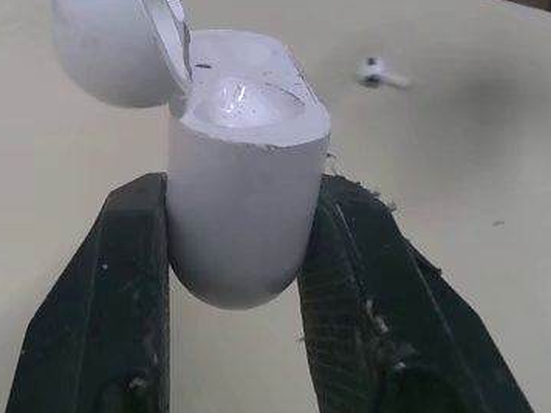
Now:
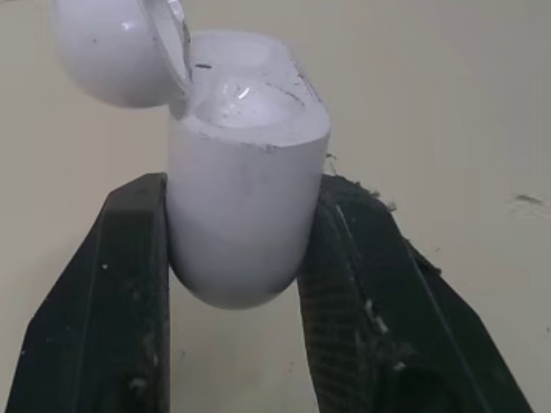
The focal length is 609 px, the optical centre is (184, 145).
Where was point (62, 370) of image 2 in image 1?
on the gripper
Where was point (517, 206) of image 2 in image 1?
hidden
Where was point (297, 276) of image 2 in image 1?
on the gripper
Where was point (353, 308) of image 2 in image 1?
on the gripper
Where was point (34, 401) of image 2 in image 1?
on the gripper
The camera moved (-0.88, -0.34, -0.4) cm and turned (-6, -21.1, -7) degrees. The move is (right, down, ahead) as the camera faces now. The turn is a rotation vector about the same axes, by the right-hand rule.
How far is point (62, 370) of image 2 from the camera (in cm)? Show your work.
Same point in image 1: it moves with the camera, so can't triangulate
Depth: about 6.0 cm
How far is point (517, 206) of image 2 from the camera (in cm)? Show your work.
Same point in image 1: hidden, so can't triangulate
Depth: about 18.8 cm
